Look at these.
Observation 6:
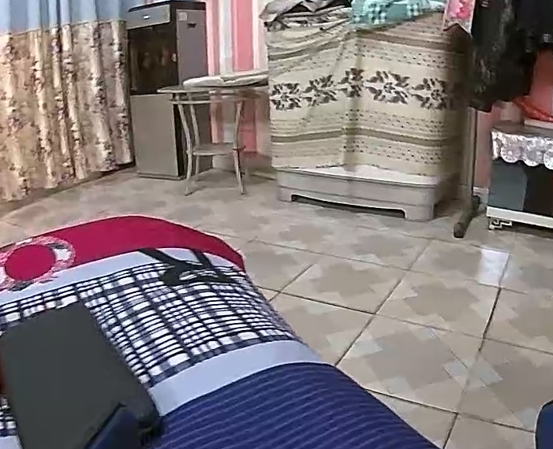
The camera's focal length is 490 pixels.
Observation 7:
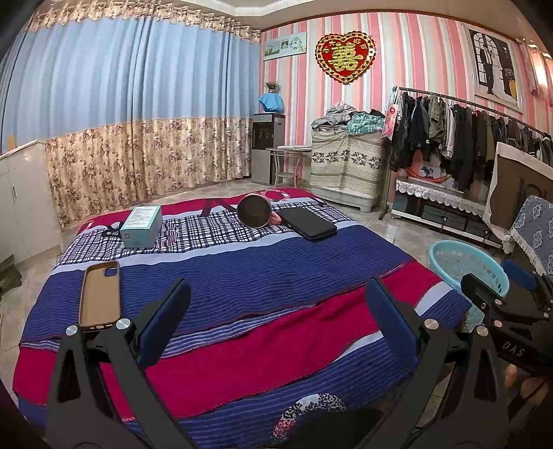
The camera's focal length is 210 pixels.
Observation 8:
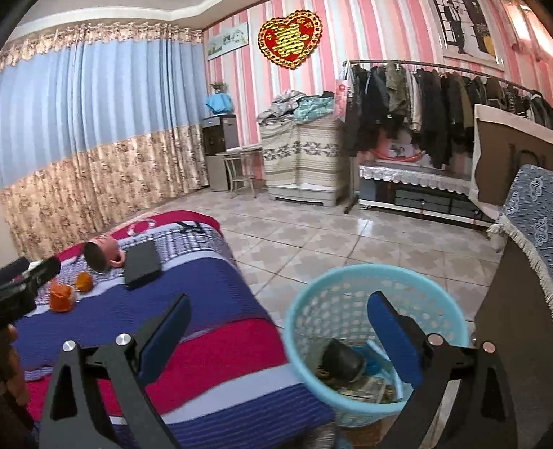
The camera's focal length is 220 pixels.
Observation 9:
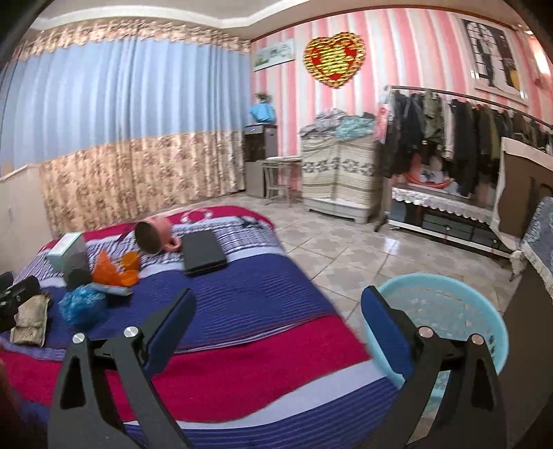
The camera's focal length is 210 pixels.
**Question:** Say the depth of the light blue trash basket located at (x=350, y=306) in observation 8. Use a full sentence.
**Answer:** The light blue trash basket located at (x=350, y=306) in observation 8 is at a depth of 0.36 metres.

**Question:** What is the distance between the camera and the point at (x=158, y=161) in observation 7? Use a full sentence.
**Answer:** The range from the camera to the point at (x=158, y=161) in observation 7 is 2.16 metres.

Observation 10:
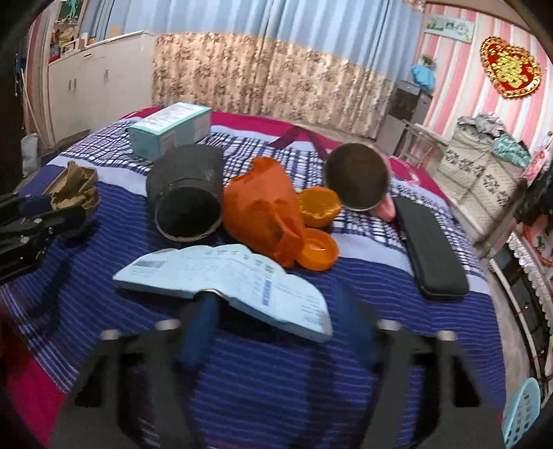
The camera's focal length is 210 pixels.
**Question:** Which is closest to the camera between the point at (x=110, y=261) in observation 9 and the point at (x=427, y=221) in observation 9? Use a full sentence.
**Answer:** Looking at the point at (x=110, y=261) in observation 9 and the point at (x=427, y=221) in observation 9, what sits nearer the lens is the point at (x=110, y=261) in observation 9.

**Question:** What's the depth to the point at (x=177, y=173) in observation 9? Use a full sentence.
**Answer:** From the lens, the point at (x=177, y=173) in observation 9 is about 2.43 metres away.

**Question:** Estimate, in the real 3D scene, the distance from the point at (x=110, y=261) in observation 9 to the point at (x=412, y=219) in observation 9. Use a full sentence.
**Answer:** The point at (x=110, y=261) in observation 9 and the point at (x=412, y=219) in observation 9 sit about 2.04 metres from each other.

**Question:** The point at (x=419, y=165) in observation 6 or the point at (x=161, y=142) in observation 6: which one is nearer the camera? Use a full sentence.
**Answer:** In the comparison between the point at (x=419, y=165) in observation 6 and the point at (x=161, y=142) in observation 6, the closer to the camera is the point at (x=419, y=165) in observation 6.

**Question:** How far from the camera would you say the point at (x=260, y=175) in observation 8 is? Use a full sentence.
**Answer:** Measured from the camera, the point at (x=260, y=175) in observation 8 is 2.66 metres away.

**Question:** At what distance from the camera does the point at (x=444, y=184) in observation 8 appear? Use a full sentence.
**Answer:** The point at (x=444, y=184) in observation 8 sits 1.40 metres from the camera.

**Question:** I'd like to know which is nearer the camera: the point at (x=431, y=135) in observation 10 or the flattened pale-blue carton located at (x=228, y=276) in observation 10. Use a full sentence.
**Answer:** Of the flattened pale-blue carton located at (x=228, y=276) in observation 10 and the point at (x=431, y=135) in observation 10, the one nearer the lens is the flattened pale-blue carton located at (x=228, y=276) in observation 10.

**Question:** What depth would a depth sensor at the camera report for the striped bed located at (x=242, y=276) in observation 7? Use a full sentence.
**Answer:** The camera sees the striped bed located at (x=242, y=276) in observation 7 at a depth of 0.32 metres.

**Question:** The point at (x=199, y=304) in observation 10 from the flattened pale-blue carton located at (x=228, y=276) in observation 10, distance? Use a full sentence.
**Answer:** The estimated distance from the flattened pale-blue carton located at (x=228, y=276) in observation 10 to the point at (x=199, y=304) in observation 10 is 0.03 metres.

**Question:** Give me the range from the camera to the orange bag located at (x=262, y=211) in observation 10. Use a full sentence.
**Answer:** The depth of the orange bag located at (x=262, y=211) in observation 10 is 0.15 metres.

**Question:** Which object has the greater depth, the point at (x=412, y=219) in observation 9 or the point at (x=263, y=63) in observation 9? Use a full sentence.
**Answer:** Of the point at (x=412, y=219) in observation 9 and the point at (x=263, y=63) in observation 9, the one with the larger depth is the point at (x=263, y=63) in observation 9.

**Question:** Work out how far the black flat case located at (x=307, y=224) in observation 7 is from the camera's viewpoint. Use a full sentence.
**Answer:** The black flat case located at (x=307, y=224) in observation 7 lies at roughly 0.48 metres from the camera.

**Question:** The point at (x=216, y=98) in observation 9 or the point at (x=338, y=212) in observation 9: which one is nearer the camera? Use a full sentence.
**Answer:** Between the point at (x=216, y=98) in observation 9 and the point at (x=338, y=212) in observation 9, the lens is nearest to the point at (x=338, y=212) in observation 9.

